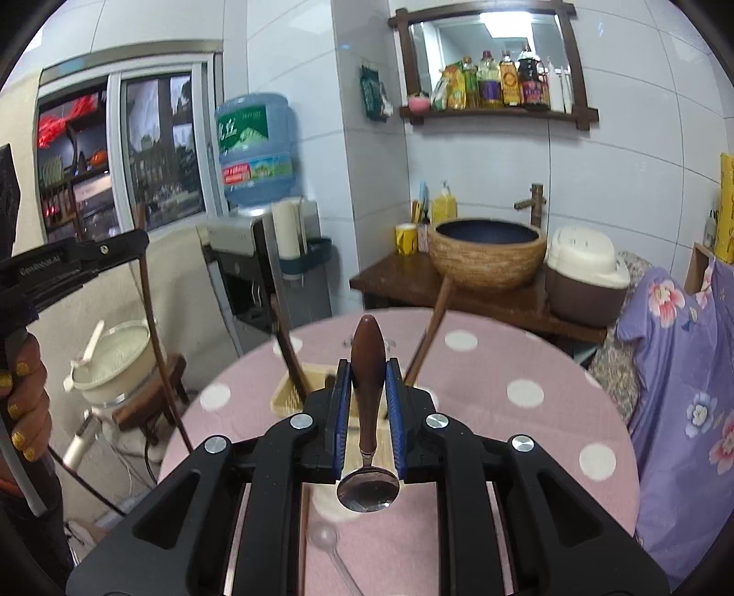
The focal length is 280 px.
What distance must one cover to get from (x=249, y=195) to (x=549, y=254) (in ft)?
2.880

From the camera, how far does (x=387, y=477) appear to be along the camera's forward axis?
0.100 meters

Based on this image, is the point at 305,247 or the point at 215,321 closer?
the point at 305,247

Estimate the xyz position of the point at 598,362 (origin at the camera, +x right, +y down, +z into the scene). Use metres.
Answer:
(0.589, 0.170, 0.528)

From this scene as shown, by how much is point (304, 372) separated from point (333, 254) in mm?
740

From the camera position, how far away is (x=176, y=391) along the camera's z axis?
55.8 cm

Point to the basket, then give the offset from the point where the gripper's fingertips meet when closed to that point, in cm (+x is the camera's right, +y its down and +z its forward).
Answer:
(288, 393), offset (-8.8, 7.1, 15.9)

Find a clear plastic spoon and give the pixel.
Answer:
[327,541]

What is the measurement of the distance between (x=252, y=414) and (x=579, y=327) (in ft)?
2.410

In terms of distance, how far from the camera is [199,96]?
29.46 inches

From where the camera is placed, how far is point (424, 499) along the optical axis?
279 mm

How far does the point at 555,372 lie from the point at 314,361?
1.570ft

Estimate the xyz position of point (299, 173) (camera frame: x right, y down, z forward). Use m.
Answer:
(-0.249, -0.443, 0.936)

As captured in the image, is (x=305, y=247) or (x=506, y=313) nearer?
(x=506, y=313)

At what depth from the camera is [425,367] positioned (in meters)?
0.510

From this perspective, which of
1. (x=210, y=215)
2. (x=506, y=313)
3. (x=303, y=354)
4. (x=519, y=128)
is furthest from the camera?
(x=210, y=215)

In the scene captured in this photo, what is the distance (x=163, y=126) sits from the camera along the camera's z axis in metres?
0.734

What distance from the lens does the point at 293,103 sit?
2.649 ft

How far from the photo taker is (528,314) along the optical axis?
0.617 m
